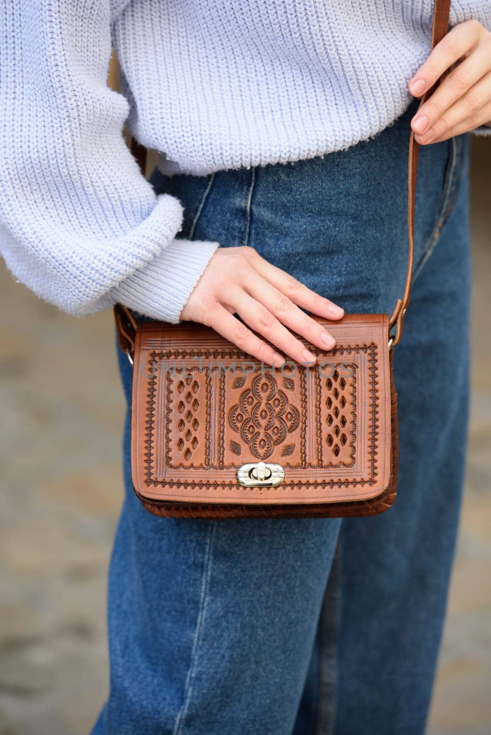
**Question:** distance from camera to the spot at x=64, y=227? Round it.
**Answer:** 93 cm

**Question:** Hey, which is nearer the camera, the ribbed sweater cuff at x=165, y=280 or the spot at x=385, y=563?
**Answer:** The ribbed sweater cuff at x=165, y=280

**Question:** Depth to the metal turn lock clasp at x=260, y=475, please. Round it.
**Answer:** 95 cm

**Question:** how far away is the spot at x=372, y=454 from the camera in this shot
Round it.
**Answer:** 95 cm

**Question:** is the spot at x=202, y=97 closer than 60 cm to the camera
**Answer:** No

